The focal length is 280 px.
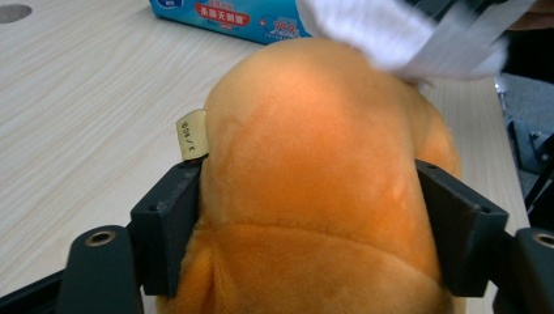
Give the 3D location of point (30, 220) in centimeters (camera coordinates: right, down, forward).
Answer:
(-14.2, 3.6, 16.2)

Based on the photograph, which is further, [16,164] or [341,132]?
[16,164]

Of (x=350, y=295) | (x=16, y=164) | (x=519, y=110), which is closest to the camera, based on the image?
(x=350, y=295)

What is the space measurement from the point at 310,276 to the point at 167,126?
0.184m

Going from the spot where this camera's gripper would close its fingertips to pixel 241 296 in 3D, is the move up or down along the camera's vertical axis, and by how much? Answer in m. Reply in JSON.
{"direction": "down", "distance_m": 0.025}

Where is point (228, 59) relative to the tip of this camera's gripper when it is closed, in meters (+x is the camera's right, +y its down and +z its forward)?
(-0.058, -0.103, 0.165)

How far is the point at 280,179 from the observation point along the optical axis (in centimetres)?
7.0

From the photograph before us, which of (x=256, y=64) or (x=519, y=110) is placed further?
(x=519, y=110)

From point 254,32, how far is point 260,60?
0.746 ft

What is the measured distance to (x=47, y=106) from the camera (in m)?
0.222

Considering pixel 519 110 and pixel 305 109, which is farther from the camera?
pixel 519 110

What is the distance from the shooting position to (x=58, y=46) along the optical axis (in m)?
0.277

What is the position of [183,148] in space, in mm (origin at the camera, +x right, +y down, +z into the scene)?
(-30, -3, 91)

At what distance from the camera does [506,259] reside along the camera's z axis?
6.6 cm

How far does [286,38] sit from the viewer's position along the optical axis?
281 millimetres

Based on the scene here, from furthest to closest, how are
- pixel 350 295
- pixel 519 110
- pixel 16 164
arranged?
pixel 519 110 → pixel 16 164 → pixel 350 295

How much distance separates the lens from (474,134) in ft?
0.766

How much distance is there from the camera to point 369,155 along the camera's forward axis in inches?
2.86

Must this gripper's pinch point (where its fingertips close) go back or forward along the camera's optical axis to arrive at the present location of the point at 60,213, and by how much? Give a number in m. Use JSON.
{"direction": "forward", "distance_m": 0.052}

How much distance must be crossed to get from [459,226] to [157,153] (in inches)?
7.21

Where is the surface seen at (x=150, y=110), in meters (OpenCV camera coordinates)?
(-0.101, -0.037, 0.227)

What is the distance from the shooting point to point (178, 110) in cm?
22.8

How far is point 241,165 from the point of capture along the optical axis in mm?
73

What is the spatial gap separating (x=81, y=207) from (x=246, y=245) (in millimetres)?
150

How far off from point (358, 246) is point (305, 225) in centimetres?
1.3

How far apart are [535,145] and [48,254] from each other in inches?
61.31

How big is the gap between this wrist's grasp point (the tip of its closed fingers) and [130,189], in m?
0.123
